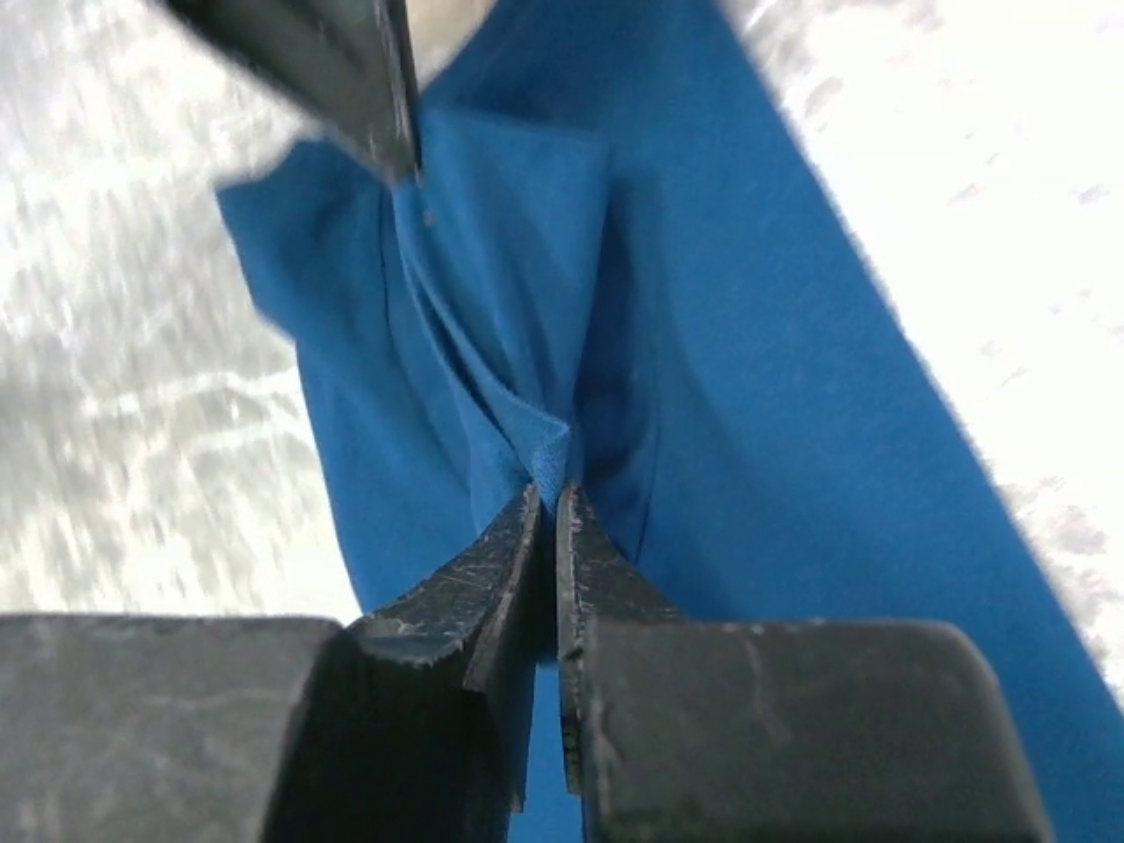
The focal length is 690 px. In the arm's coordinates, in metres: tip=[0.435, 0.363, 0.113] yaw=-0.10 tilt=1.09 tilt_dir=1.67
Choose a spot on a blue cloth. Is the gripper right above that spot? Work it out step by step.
Blue cloth: pixel (619, 297)
Where the gripper would land: (655, 515)
Offset right in the picture ~ -0.012 m
Offset up in the picture ~ 0.076 m
Picture right, in the arm's axes = (cos(yaw), sin(yaw)) = (cos(-0.10), sin(-0.10)) = (0.995, -0.100)
Picture up, in the arm's axes = (-sin(yaw), cos(yaw)) = (0.100, 0.995)
Move = offset right * picture right + offset up * picture up = -0.012 * (0.995, -0.100) + 0.076 * (0.100, 0.995) = (-0.004, 0.077) m
Goal = tip + move = (0.435, 0.363) + (-0.004, 0.077) = (0.431, 0.440) m
Length of the move = sqrt((-0.004)**2 + 0.077**2) = 0.077 m
Lined up (within 0.02 m)? 0.077 >= 0.02, so no
